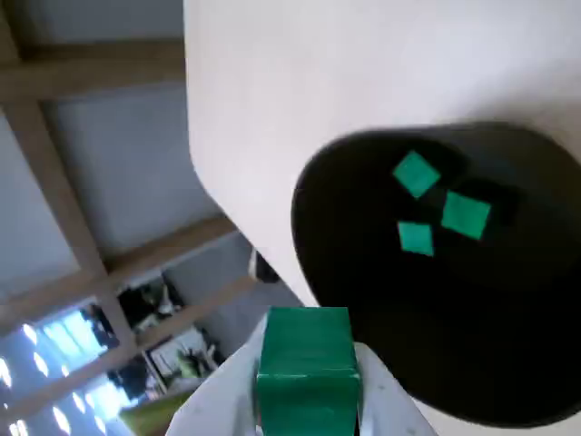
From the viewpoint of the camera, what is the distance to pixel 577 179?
0.136 m
